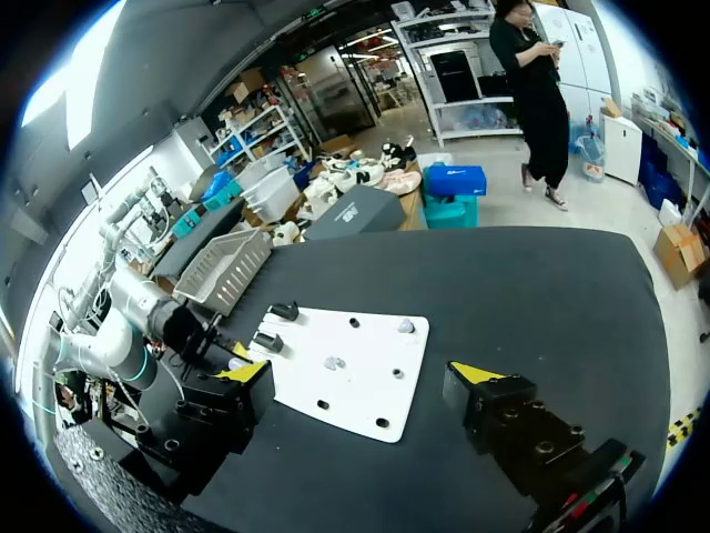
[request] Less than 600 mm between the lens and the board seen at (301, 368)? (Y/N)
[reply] Y.
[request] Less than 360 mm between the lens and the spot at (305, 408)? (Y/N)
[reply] Y.
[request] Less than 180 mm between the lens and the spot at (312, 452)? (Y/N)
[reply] N.
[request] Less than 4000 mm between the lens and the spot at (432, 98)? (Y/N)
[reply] Y.
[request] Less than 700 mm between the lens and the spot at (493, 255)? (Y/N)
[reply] Y.
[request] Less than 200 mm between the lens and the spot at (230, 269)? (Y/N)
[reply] N.
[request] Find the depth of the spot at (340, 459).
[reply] 212 mm.
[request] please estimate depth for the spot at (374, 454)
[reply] 204 mm.
